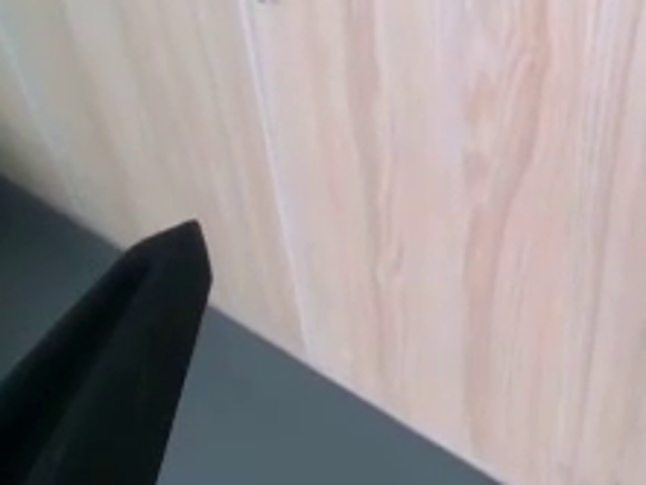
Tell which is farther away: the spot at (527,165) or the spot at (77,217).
spot at (77,217)
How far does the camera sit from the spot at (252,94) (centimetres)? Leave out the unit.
87.3
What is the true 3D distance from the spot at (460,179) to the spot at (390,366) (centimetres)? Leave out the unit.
31.7
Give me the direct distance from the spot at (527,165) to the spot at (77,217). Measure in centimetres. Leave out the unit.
76.2
